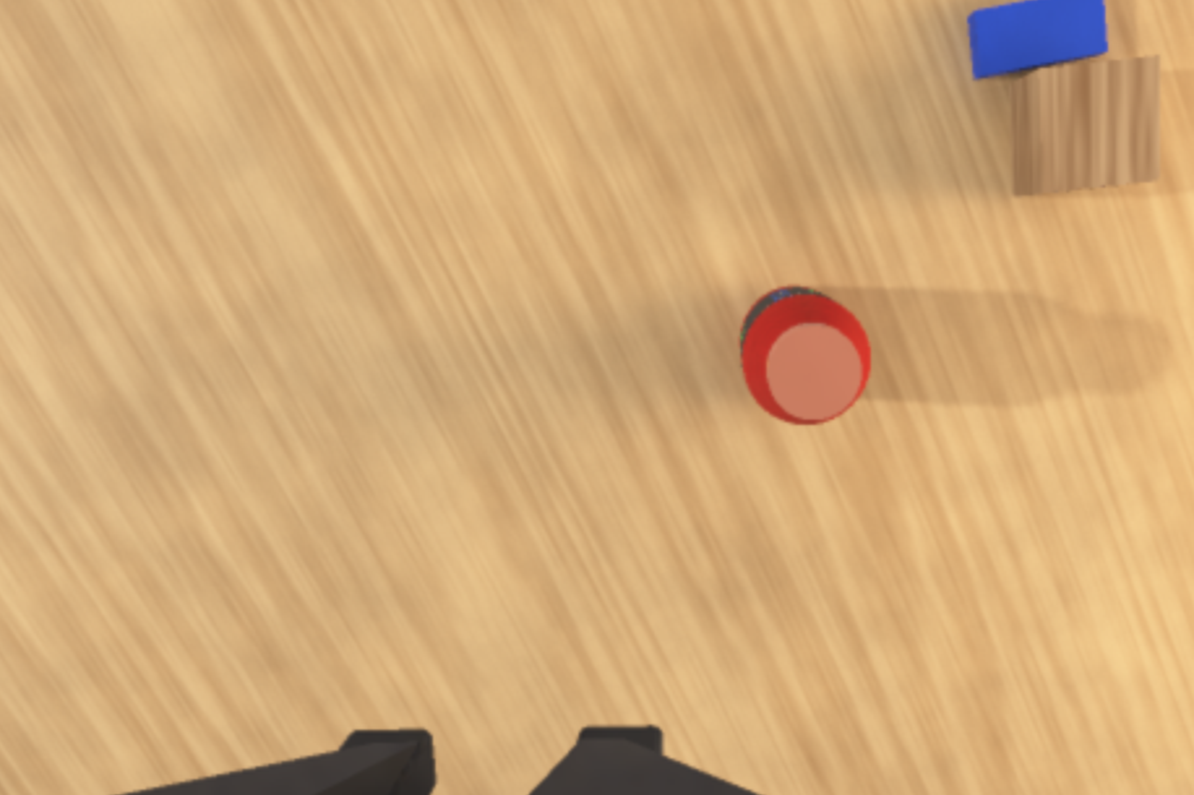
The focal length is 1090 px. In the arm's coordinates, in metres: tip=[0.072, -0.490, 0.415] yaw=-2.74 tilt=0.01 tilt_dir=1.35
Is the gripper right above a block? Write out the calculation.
Block: at (1038, 32)
Where the gripper would land: (664, 373)
Offset right in the image ~ 0.145 m
Offset up in the image ~ 0.126 m
Image right, in the arm's axes = (cos(yaw), sin(yaw)) = (cos(-2.74), sin(-2.74)) = (-0.920, -0.391)
Image up, in the arm's axes = (-sin(yaw), cos(yaw)) = (0.391, -0.920)
Move = offset right * image right + offset up * image up = 0.145 * (-0.920, -0.391) + 0.126 * (0.391, -0.920) = (-0.084, -0.173) m
Goal = tip + move = (0.072, -0.490) + (-0.084, -0.173) = (-0.012, -0.663) m
Length of the move = sqrt((-0.084)**2 + (-0.173)**2) = 0.192 m
Lined up (within 0.02 m)? 0.192 >= 0.02, so no
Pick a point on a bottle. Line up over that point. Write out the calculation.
Bottle: at (804, 355)
Where the gripper would land: (664, 373)
Offset right in the image ~ 0.050 m
Offset up in the image ~ 0.019 m
Image right, in the arm's axes = (cos(yaw), sin(yaw)) = (cos(-2.74), sin(-2.74)) = (-0.920, -0.391)
Image up, in the arm's axes = (-sin(yaw), cos(yaw)) = (0.391, -0.920)
Move = offset right * image right + offset up * image up = 0.050 * (-0.920, -0.391) + 0.019 * (0.391, -0.920) = (-0.039, -0.037) m
Goal = tip + move = (0.072, -0.490) + (-0.039, -0.037) = (0.033, -0.527) m
Length of the move = sqrt((-0.039)**2 + (-0.037)**2) = 0.054 m
Lined up to begin with (within 0.02 m)? 0.054 >= 0.02, so no
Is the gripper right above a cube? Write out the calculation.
Cube: at (1085, 126)
Where the gripper would land: (664, 373)
Offset right in the image ~ 0.156 m
Offset up in the image ~ 0.091 m
Image right, in the arm's axes = (cos(yaw), sin(yaw)) = (cos(-2.74), sin(-2.74)) = (-0.920, -0.391)
Image up, in the arm's axes = (-sin(yaw), cos(yaw)) = (0.391, -0.920)
Move = offset right * image right + offset up * image up = 0.156 * (-0.920, -0.391) + 0.091 * (0.391, -0.920) = (-0.108, -0.145) m
Goal = tip + move = (0.072, -0.490) + (-0.108, -0.145) = (-0.036, -0.635) m
Length of the move = sqrt((-0.108)**2 + (-0.145)**2) = 0.181 m
Lined up (within 0.02 m)? 0.181 >= 0.02, so no
